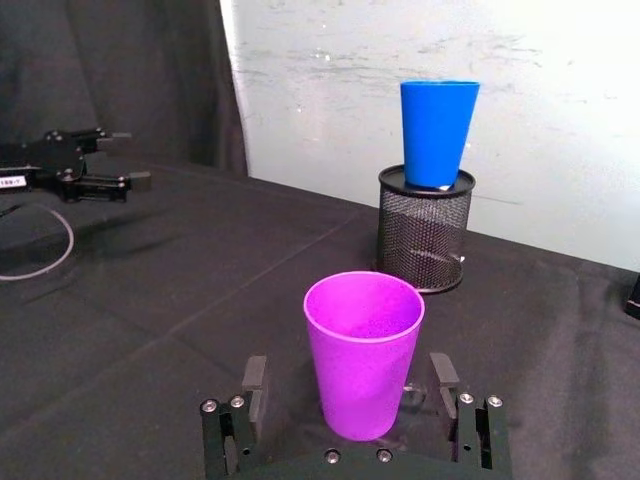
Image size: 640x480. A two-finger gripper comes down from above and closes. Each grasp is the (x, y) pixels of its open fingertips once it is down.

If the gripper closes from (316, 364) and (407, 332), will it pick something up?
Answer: No

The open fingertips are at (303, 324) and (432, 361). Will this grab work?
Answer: Yes

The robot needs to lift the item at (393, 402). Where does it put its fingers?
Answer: [[287, 337], [439, 348]]

